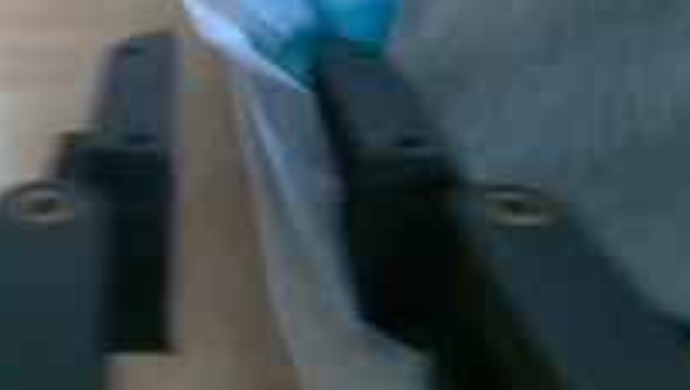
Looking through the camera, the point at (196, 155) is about 17.2 cm away.
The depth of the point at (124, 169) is 8.1 cm.
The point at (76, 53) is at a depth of 16.0 cm.
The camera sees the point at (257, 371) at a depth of 16.3 cm.
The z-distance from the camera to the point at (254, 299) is 16.8 cm.
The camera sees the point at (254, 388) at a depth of 16.1 cm.
